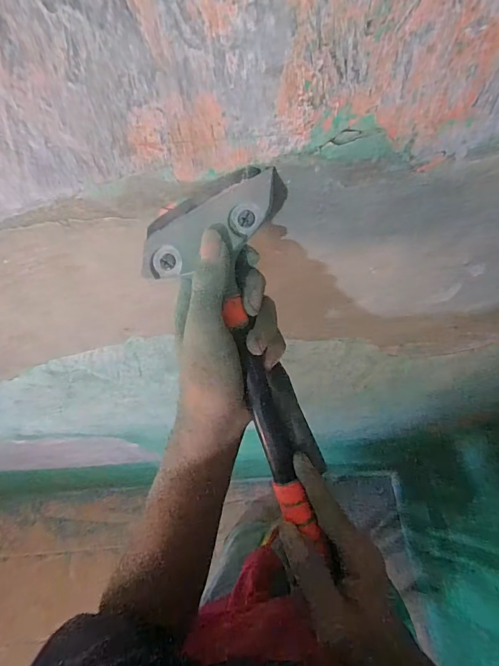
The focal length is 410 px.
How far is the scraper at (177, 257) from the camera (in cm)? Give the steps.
Edges: (273, 165), (318, 547)
True size ≈ 27.0 cm
Apparent size = √((318 − 273)² + (547 − 165)²) = 385 px
Depth = focal length × true size ÷ apparent size = 410 × 27.0 ÷ 385 = 28.8 cm
